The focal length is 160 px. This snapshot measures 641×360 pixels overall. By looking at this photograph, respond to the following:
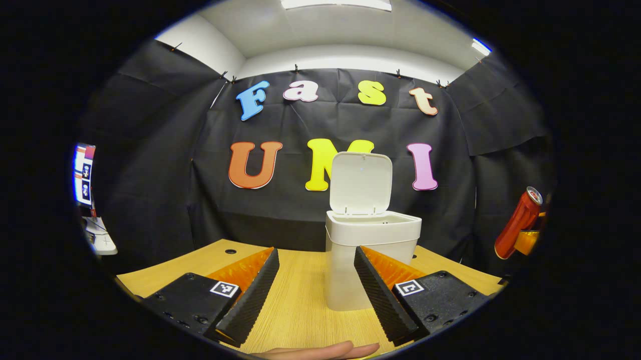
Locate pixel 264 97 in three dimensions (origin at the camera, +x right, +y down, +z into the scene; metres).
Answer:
(-0.343, -0.611, 0.825)

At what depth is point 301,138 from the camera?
2.611 feet

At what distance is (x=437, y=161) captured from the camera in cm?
67.3

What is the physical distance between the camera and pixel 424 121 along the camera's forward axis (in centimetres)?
71.7

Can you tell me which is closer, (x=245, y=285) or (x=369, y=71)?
(x=245, y=285)

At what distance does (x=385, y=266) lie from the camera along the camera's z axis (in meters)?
0.101

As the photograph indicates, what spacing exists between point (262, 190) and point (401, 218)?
63.4 cm

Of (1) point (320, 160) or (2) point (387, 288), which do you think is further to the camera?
(1) point (320, 160)

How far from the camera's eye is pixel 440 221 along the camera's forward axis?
0.646 metres

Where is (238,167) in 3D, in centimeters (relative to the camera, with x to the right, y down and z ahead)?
(-41.9, -9.5, 75.7)

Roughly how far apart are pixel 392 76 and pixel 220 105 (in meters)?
1.240

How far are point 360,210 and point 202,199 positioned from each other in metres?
0.807

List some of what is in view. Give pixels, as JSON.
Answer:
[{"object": "can", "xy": [518, 222]}, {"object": "counter", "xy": [300, 320]}]

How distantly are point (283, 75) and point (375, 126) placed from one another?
75.8 centimetres

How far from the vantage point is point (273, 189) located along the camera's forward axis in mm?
755

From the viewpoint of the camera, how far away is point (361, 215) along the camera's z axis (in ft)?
1.411

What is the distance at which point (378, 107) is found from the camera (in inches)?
32.24

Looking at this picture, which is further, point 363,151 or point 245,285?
point 363,151
